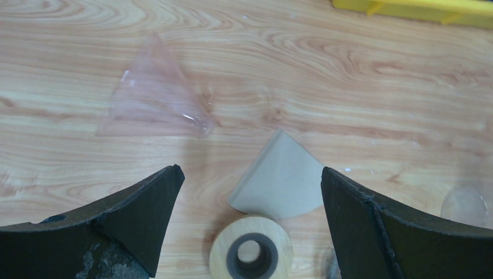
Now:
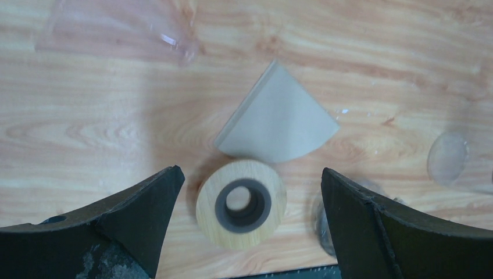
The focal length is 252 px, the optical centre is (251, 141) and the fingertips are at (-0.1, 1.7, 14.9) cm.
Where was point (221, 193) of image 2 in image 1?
[232, 246]
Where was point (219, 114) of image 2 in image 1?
[232, 175]
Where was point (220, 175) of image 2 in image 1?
[231, 229]
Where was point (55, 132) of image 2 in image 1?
[101, 191]
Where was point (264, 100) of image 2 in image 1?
[271, 162]
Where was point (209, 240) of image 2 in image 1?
out of view
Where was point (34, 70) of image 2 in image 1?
[90, 144]
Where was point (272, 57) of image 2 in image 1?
[278, 125]
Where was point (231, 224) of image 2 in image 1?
[241, 276]
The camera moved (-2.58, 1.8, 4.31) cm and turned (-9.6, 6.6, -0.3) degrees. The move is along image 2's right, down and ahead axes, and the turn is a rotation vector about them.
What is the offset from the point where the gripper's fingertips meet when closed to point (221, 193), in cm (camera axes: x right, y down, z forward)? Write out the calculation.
Same point in image 1: (232, 246)
Lens distortion: small
Corrected for the turn = (232, 246) rotated by (9.6, -6.6, 0.3) degrees = (204, 200)
Disparity in x = 204 - 221 = -17 px
Pixels from centre = 204 - 251 = -47 px
Depth = (focal length * move right - pixels from centre * move ahead) / disparity = (252 * (-2.58) - (-47) * 4.31) / (-17) = (-650.16 - (-202.57)) / (-17) = -447.59 / (-17) = 26.3 cm
Right of the camera = (x - centre x) * depth / focal length = (221 - 251) * 26.3 / 252 = -3.1 cm
Down from the camera = (y - centre y) * depth / focal length = (193 - 141) * 26.3 / 252 = 5.4 cm
From the fingertips = (right, down, depth) - fingertips = (-3.1, 5.4, 26.3) - (-0.1, 1.7, 14.9) = (-3.0, 3.7, 11.4) cm
Between the fingers? no
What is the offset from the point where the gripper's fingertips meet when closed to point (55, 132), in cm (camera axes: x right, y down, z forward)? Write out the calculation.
Same point in image 1: (101, 191)
Lens distortion: small, but the point shifts too little to triangulate reliably
Depth ≈ 22.4 cm
Right of the camera ≈ -17.6 cm
Down from the camera ≈ -0.9 cm
From the fingertips = (right, down, depth) - fingertips = (-17.6, -0.9, 22.4) - (-0.1, 1.7, 14.9) = (-17.5, -2.6, 7.5) cm
Between the fingers? no
